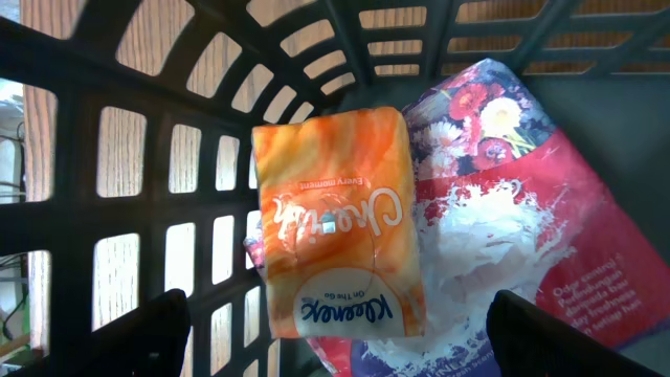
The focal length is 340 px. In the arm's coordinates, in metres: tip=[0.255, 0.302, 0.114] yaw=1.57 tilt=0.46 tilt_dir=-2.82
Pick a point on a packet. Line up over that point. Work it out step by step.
Packet: pixel (333, 160)
Where the gripper would land: (342, 290)
Error right in the image ≈ -0.004 m
Error up in the image ≈ 0.043 m
Image right, in the arm's axes = (cos(yaw), sin(yaw)) = (cos(1.57), sin(1.57)) = (0.001, 1.000)
Image up, in the arm's axes = (-sin(yaw), cos(yaw)) = (-1.000, 0.001)
Move = error right × image right + error up × image up = -0.004 × (0.001, 1.000) + 0.043 × (-1.000, 0.001) = (-0.043, -0.004) m
Goal = tip + move = (0.255, 0.302) + (-0.043, -0.004) = (0.212, 0.298) m
Length of the move = √((-0.043)² + (-0.004)²) = 0.043 m
Already lined up (within 0.02 m)? 0.043 ≥ 0.02, so no
